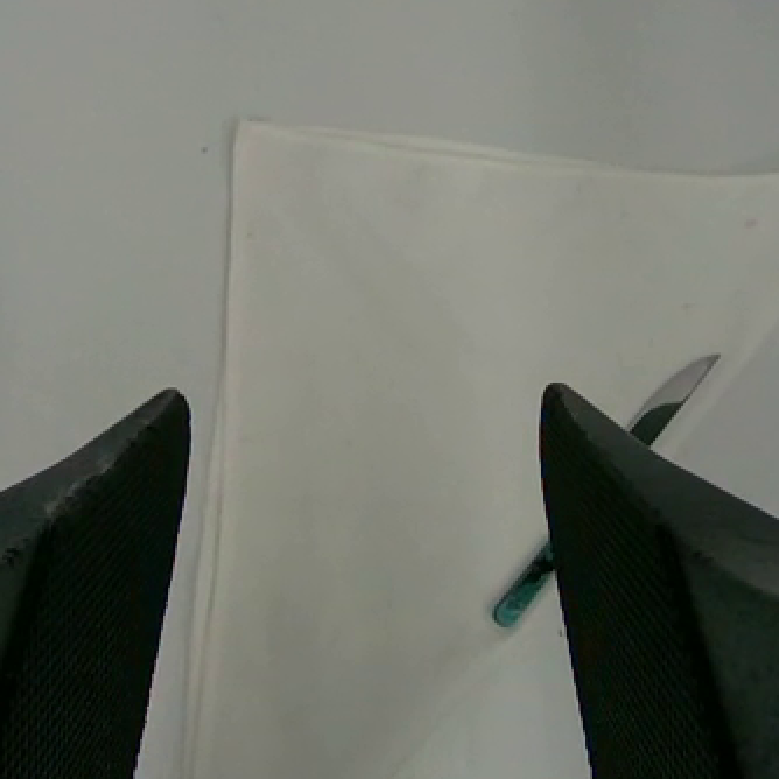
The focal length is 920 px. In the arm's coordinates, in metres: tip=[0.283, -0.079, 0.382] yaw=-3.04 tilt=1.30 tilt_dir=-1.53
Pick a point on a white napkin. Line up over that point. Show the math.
White napkin: at (418, 283)
Where the gripper would land: (198, 588)
Error right in the picture ≈ 0.125 m
Error up in the picture ≈ 0.187 m
Picture right, in the arm's axes = (cos(yaw), sin(yaw)) = (cos(-3.04), sin(-3.04)) = (-0.995, -0.101)
Picture up, in the arm's axes = (-sin(yaw), cos(yaw)) = (0.101, -0.995)
Move = error right × picture right + error up × picture up = 0.125 × (-0.995, -0.101) + 0.187 × (0.101, -0.995) = (-0.105, -0.199) m
Goal = tip + move = (0.283, -0.079) + (-0.105, -0.199) = (0.178, -0.278) m
Distance to move = √((-0.105)² + (-0.199)²) = 0.225 m
Lined up already (within 0.02 m)? 0.225 ≥ 0.02, so no
